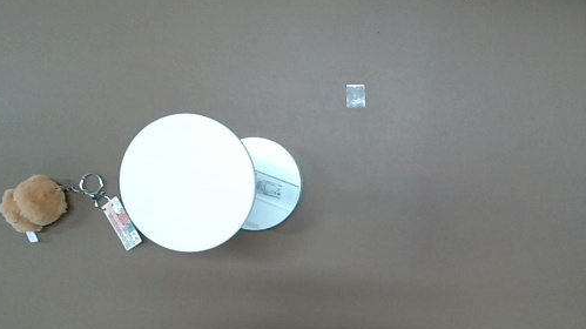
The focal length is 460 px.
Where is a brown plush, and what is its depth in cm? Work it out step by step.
Position in the image: (32, 205)
Opposite edges: (7, 220), (60, 187)
Apparent span = √((60 - 7)² + (220 - 187)²) = 62 px
Actual span ≈ 7.5 cm
Depth = focal length · actual span / apparent span = 460 · 7.5 / 62 = 55.6 cm
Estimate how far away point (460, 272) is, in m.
0.612
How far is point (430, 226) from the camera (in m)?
0.608
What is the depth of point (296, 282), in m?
0.614
